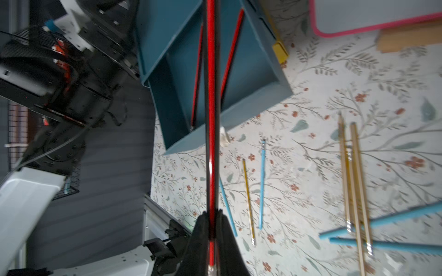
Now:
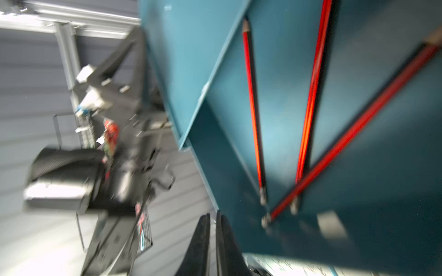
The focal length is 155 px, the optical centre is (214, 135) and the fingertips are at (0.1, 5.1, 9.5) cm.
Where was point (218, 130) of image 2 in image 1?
[171, 84]
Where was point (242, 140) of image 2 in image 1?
[185, 97]
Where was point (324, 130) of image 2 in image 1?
[232, 86]
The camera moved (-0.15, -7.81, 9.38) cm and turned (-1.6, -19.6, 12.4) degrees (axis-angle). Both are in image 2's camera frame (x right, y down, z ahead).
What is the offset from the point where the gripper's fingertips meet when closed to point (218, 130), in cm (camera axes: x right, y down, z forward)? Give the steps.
In image 1: (171, 84)
Lens distortion: small, but non-square pixels can throw off triangulation
Depth: about 21.6 cm
Right of the camera: about 0.6 cm
Down from the camera: about -0.5 cm
Offset = (right, down, depth) - fingertips = (0.6, -0.5, 21.6) - (0.1, 5.1, 9.5) = (0.5, -5.6, 12.1) cm
Would the fingertips close on that exact spot? no
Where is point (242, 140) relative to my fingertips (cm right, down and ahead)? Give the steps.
In image 1: (185, 97)
Lens distortion: small, but non-square pixels can throw off triangulation
Depth: about 19.7 cm
Right of the camera = (x - centre x) * depth / focal length = (242 - 214) * 19.7 / 155 = 3.6 cm
Down from the camera = (y - centre y) * depth / focal length = (140 - 135) * 19.7 / 155 = 0.6 cm
Offset = (right, down, depth) - fingertips = (3.6, 0.6, 19.7) - (0.1, 5.1, 9.5) = (3.5, -4.5, 10.2) cm
Would the fingertips close on that exact spot? no
